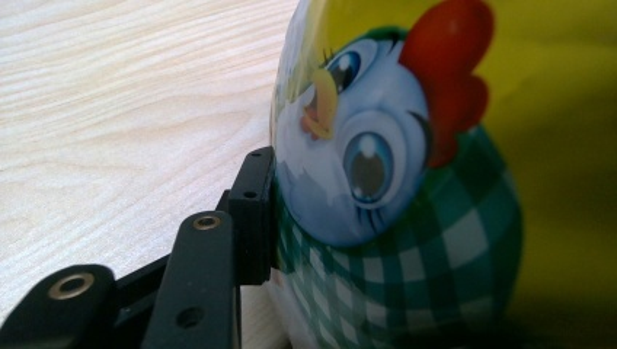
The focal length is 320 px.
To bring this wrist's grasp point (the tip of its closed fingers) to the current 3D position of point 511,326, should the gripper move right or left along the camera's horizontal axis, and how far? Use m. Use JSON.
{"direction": "right", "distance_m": 0.021}

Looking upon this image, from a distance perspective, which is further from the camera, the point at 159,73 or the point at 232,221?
the point at 159,73

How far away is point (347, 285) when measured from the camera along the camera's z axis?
0.069 m

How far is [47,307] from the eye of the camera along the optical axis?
0.055 metres

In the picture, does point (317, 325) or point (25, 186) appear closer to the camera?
point (317, 325)

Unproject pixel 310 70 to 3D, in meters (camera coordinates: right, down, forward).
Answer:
(0.001, -0.025, 0.074)

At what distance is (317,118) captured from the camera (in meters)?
0.072

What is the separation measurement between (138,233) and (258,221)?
5.4 cm

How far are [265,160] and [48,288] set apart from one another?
6.5cm

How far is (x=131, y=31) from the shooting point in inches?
6.87

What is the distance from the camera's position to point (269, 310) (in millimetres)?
105

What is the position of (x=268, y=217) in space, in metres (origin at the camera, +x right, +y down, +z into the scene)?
(-0.011, 0.012, 0.090)

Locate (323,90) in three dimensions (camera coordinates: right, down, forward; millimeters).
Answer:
(3, -18, 69)

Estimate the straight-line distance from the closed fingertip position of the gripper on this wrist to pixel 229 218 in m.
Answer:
0.043

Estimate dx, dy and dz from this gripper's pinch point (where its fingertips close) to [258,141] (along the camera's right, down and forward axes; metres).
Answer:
(-0.033, -0.017, 0.036)

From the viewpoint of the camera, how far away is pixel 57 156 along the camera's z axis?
0.124m

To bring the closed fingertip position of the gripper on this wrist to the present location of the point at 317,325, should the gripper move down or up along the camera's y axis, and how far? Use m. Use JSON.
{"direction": "down", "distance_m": 0.037}

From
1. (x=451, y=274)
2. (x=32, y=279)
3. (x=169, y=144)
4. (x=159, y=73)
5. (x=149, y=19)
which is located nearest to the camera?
(x=451, y=274)

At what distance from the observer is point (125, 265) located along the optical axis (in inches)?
4.20

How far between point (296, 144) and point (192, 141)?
0.077m

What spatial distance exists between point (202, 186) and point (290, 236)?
60mm

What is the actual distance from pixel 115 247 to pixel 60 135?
0.058m

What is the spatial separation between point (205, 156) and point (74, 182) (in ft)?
0.162

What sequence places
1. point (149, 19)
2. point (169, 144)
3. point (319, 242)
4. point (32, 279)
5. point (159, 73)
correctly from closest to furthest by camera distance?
point (319, 242), point (32, 279), point (169, 144), point (159, 73), point (149, 19)

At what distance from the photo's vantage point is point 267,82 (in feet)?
0.567

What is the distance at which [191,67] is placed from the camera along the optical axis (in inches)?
6.60

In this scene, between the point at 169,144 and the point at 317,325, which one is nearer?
the point at 317,325
